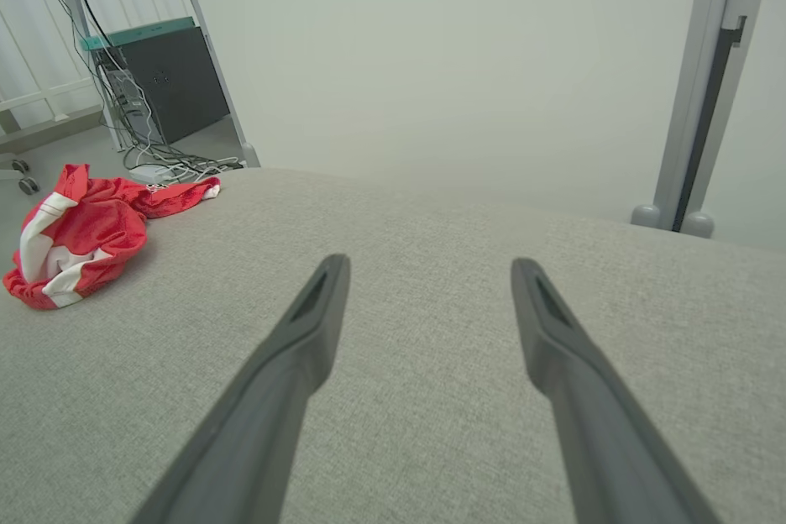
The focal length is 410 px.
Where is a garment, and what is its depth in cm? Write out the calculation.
Position in the image: (86, 235)
Endpoints: (61, 172), (131, 257)
Apparent span = √((131 − 61)² + (257 − 172)²) = 110 px
True span ≈ 9.3 cm
Depth = focal length × true span ÷ apparent span = 410 × 9.3 ÷ 110 = 34.7 cm
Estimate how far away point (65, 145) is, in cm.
213.3
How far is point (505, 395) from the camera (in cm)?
22.1
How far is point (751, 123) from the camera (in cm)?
50.1
